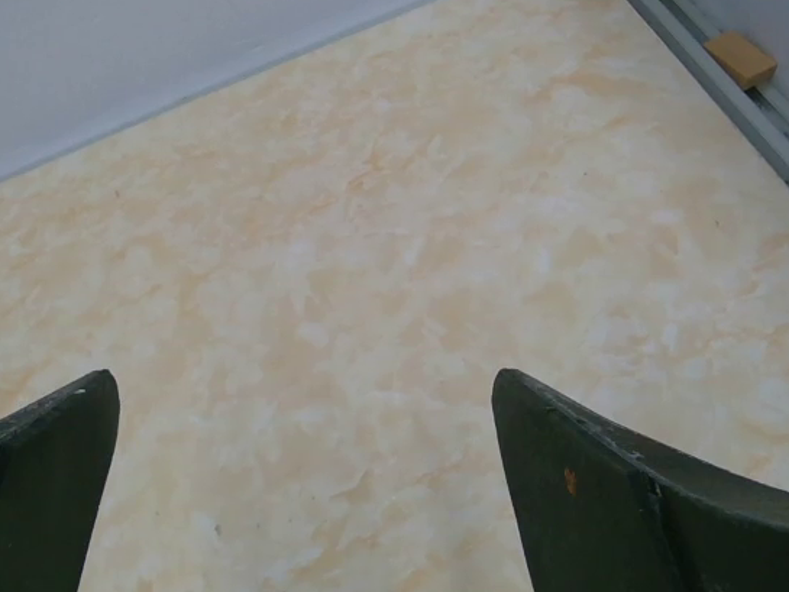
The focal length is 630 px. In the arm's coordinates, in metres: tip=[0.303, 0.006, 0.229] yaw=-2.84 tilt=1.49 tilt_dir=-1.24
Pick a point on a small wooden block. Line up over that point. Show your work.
Small wooden block: pixel (746, 58)
Where the gripper would land: (455, 570)
Offset right in the picture: about 0.240 m
Offset up in the picture: about 0.308 m
Picture right, in the arm's axes = (cos(yaw), sin(yaw)) = (cos(-2.84), sin(-2.84)) = (-0.955, -0.297)
Picture up, in the arm's axes = (-sin(yaw), cos(yaw)) = (0.297, -0.955)
Move = offset right * picture right + offset up * picture up = 0.240 * (-0.955, -0.297) + 0.308 * (0.297, -0.955) = (-0.138, -0.365) m
Goal = tip + move = (0.303, 0.006) + (-0.138, -0.365) = (0.165, -0.359) m
Distance to move = sqrt((-0.138)^2 + (-0.365)^2) = 0.390 m
Lined up before moving (within 0.02 m)? 0.390 >= 0.02, so no
